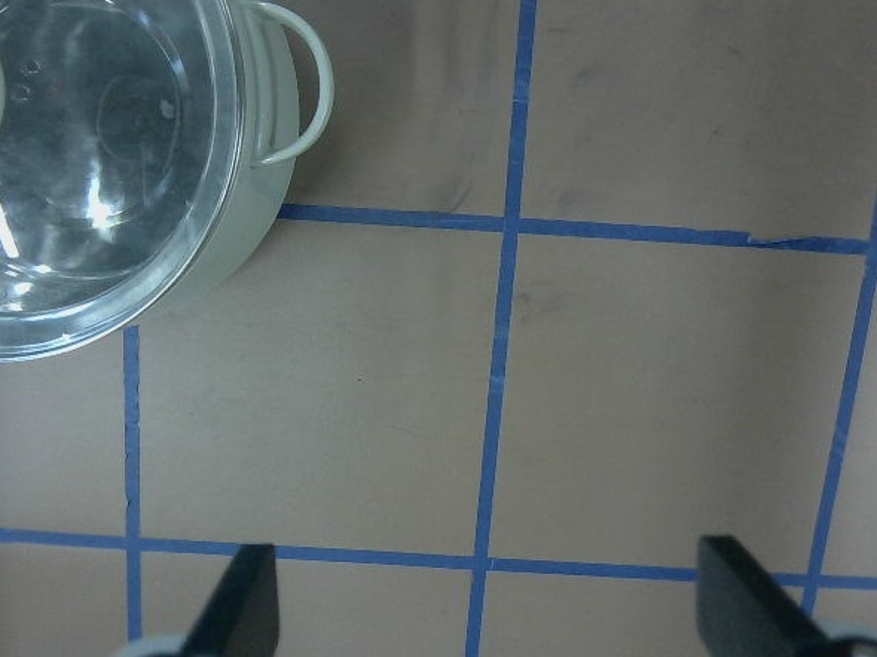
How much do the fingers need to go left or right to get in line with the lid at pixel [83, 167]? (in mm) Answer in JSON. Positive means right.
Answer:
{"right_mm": -210}
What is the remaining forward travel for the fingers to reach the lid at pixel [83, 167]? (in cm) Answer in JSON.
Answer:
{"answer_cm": 24.3}
